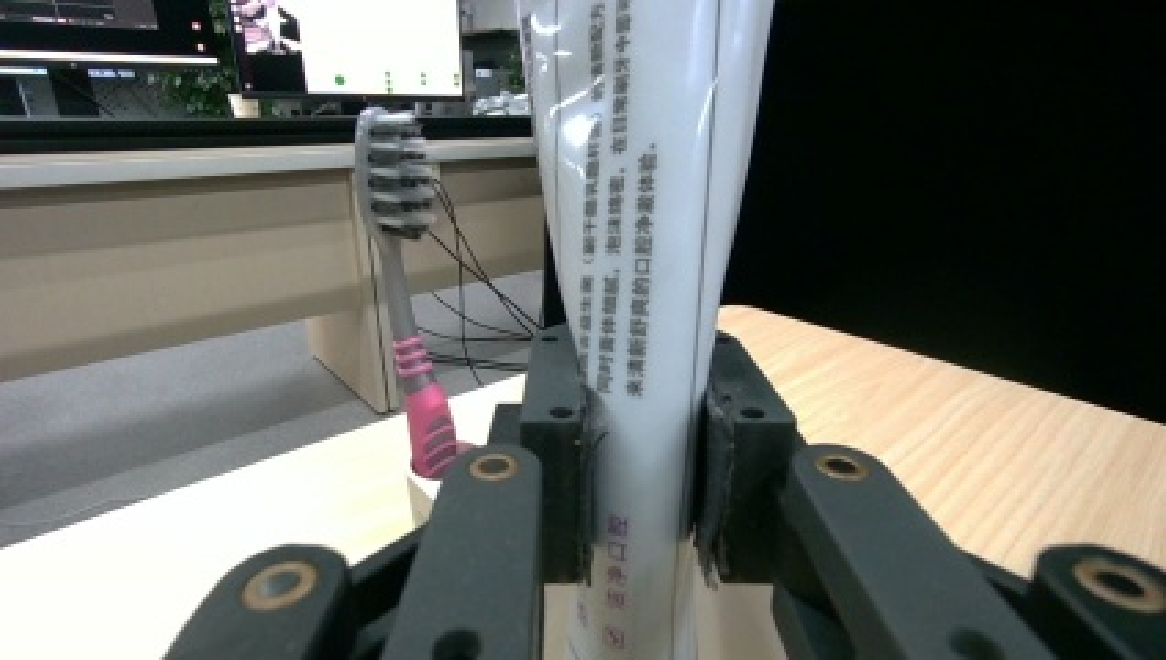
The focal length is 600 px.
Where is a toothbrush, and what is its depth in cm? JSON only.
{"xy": [394, 182], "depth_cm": 12.8}
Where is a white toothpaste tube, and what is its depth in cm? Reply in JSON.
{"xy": [642, 64], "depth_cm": 6.9}
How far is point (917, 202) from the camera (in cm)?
79.8
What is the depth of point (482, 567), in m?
0.055
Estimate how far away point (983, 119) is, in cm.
73.9
